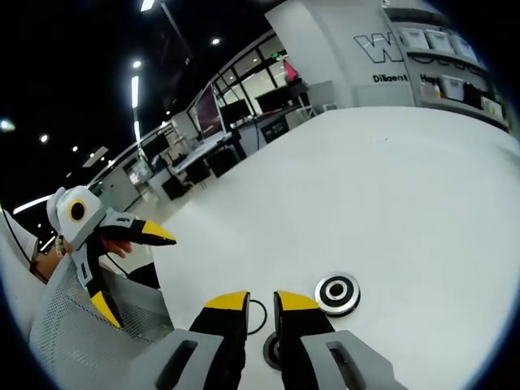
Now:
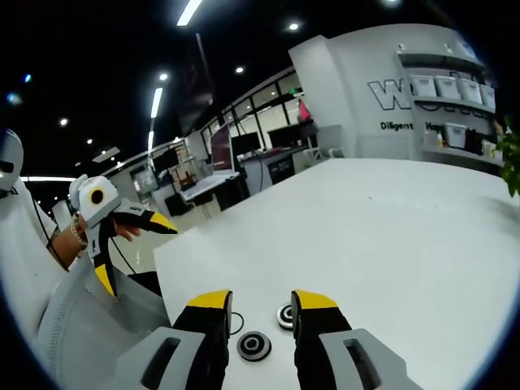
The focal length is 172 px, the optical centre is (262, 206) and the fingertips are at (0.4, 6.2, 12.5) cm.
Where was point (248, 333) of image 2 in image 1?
[271, 331]
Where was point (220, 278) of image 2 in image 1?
[225, 252]
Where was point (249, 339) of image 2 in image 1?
[271, 338]
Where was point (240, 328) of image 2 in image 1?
[262, 324]
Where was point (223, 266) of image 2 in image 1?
[224, 237]
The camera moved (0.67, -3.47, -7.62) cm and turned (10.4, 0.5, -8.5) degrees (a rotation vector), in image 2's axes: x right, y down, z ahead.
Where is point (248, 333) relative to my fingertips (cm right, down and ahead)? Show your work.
Same point in image 1: (271, 331)
Lens distortion: too large to triangulate
Depth by eye ≈ 17.9 cm
Right of the camera ≈ -1.8 cm
Down from the camera ≈ 16.4 cm
Offset = (right, down, depth) − fingertips = (-1.8, 16.4, 17.9) − (0.4, 6.2, 12.5) = (-2.2, 10.2, 5.4) cm
Would closing now pinch that exact spot? no
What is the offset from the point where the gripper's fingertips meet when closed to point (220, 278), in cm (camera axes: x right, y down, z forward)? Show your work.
Same point in image 1: (225, 252)
Lens distortion: too large to triangulate
Depth by eye ≈ 31.9 cm
Right of the camera ≈ -8.4 cm
Down from the camera ≈ 14.4 cm
Offset = (right, down, depth) − fingertips = (-8.4, 14.4, 31.9) − (0.4, 6.2, 12.5) = (-8.8, 8.2, 19.4) cm
Would closing now pinch that exact spot? no
